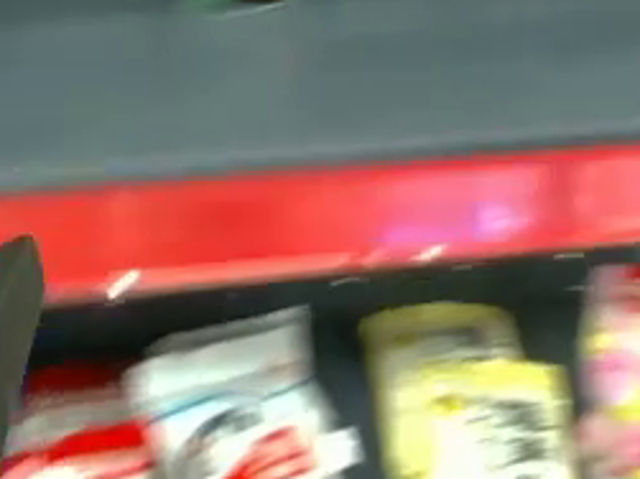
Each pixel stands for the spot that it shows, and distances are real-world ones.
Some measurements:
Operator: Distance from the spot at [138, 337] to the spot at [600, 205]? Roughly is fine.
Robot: 53 cm
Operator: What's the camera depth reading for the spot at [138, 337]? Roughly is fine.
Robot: 78 cm
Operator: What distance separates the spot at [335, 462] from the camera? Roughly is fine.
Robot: 66 cm
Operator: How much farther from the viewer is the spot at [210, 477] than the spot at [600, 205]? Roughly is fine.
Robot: 29 cm
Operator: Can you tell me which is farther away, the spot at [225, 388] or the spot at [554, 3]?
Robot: the spot at [225, 388]
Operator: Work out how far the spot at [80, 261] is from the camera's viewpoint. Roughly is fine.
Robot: 32 cm
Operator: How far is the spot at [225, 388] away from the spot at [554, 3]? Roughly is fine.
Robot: 40 cm
